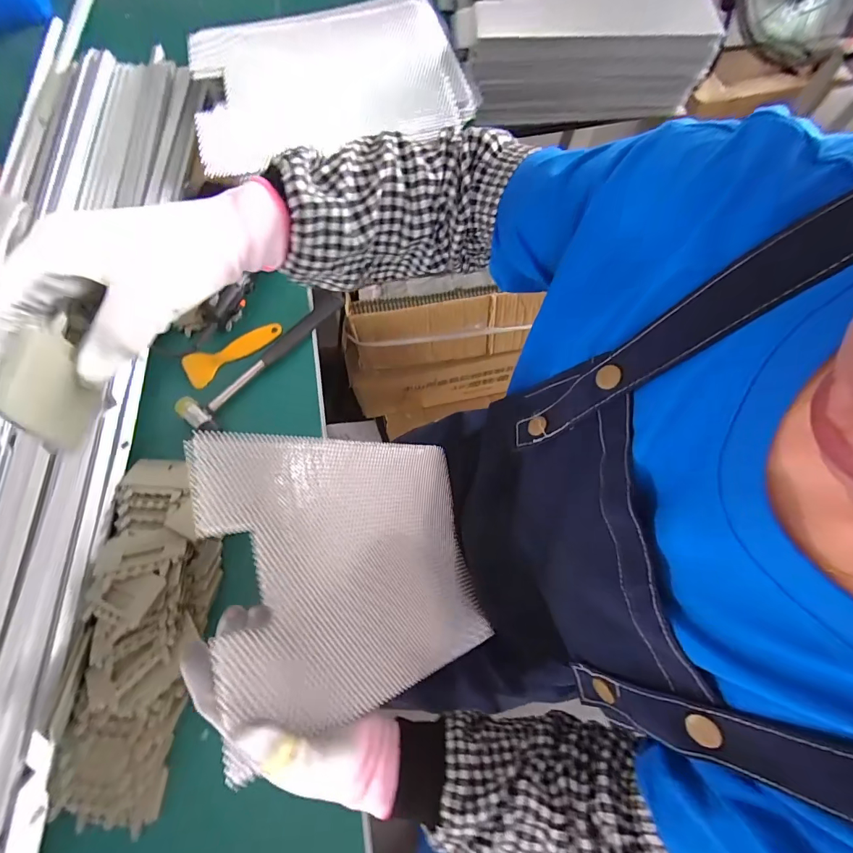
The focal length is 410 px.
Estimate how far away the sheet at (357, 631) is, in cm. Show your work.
Edges: (235, 432), (235, 788)
Real span: about 37.3 cm
Apparent span = 788 - 432 = 356 px
Distance from the camera = focal length * real span / apparent span = 410 * 37.3 / 356 = 43.0 cm
